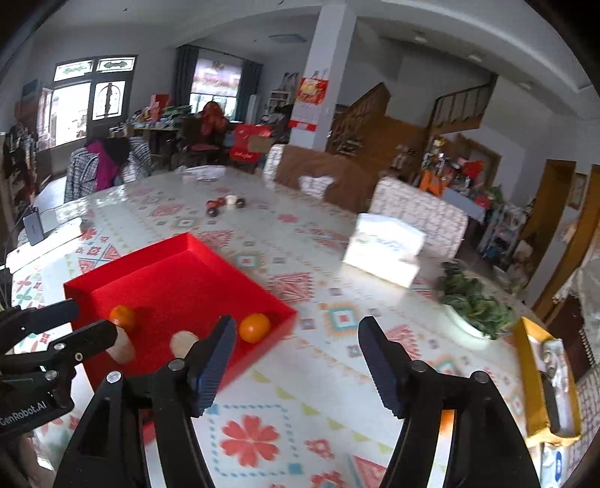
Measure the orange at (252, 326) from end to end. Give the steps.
True size ~ 3.0 cm
Edges: (244, 318), (264, 337)
Size in the image = sqrt((264 - 244)**2 + (337 - 318)**2) = 28 px
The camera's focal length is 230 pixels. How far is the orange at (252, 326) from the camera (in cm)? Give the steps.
Depth = focal length * true size / size in the image = 230 * 3.0 / 28 = 24.6 cm
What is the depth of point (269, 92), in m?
5.472
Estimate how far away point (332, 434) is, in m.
0.174
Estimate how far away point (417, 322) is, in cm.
33.2
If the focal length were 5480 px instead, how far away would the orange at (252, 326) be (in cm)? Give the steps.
Depth = focal length * true size / size in the image = 5480 * 3.0 / 28 = 587.1 cm
